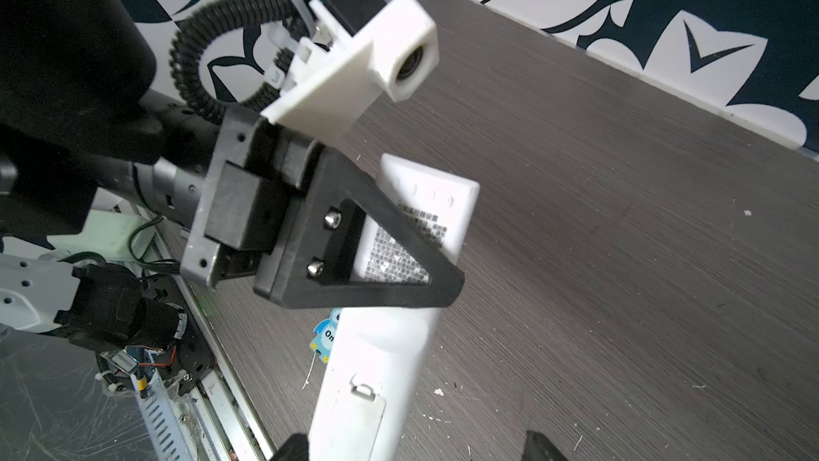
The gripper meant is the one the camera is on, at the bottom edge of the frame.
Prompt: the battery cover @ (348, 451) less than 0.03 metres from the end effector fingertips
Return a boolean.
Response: False

